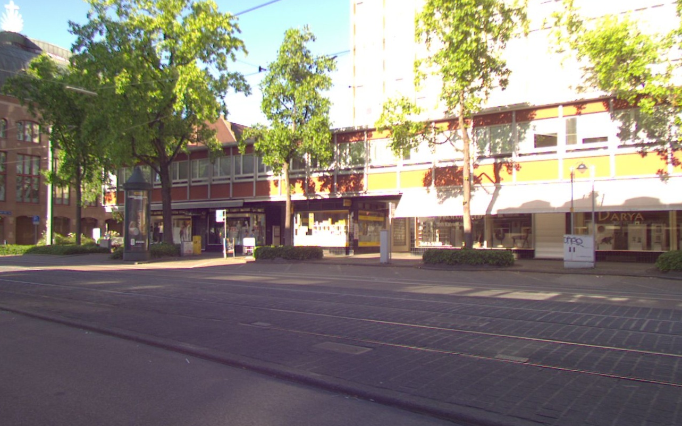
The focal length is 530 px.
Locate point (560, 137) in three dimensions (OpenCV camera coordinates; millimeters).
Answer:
(13074, -4408, 32450)

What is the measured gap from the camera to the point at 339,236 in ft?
119

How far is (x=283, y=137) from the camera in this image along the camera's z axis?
2837 cm

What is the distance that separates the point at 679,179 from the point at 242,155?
26443 millimetres

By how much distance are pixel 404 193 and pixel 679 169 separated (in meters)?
13.3

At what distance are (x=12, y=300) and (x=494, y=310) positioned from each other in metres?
9.47

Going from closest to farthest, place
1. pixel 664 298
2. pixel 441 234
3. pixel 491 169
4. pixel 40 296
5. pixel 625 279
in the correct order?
pixel 40 296 → pixel 664 298 → pixel 625 279 → pixel 491 169 → pixel 441 234

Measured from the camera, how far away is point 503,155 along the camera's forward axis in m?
33.0

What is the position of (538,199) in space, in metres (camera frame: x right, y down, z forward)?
(9.73, -0.62, 26.73)

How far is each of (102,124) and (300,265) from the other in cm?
1857

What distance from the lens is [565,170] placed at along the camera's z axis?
26.7 meters

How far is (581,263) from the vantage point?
2246cm

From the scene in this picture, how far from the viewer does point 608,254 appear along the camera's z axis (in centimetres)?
2721

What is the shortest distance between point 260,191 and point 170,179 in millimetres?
9501

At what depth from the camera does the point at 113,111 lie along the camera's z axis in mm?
29749

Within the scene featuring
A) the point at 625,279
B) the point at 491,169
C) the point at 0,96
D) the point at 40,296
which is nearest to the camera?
the point at 40,296

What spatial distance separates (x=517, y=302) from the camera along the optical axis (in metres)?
10.9

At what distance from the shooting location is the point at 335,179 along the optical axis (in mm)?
33949

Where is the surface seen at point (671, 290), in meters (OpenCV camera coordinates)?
(9.59, 2.20, 15.86)

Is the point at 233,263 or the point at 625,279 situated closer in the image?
the point at 625,279

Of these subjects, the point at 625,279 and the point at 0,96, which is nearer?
the point at 625,279

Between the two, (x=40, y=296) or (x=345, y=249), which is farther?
(x=345, y=249)

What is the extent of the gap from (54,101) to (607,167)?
37887 mm
